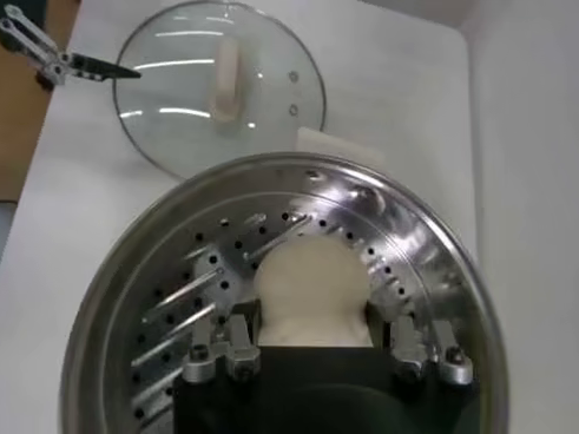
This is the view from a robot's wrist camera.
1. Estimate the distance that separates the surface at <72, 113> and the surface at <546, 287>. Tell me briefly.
approx 61.3 centimeters
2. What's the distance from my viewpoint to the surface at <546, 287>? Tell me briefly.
Depth: 44.8 centimeters.
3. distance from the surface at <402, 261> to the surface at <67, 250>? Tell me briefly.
Close to 36.6 centimeters.
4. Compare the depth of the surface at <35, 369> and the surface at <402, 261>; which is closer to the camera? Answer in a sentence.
The surface at <402, 261> is the nearer one.
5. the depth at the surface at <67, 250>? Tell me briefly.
Roughly 44.0 centimeters.
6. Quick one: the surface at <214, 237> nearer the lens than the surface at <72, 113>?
Yes.
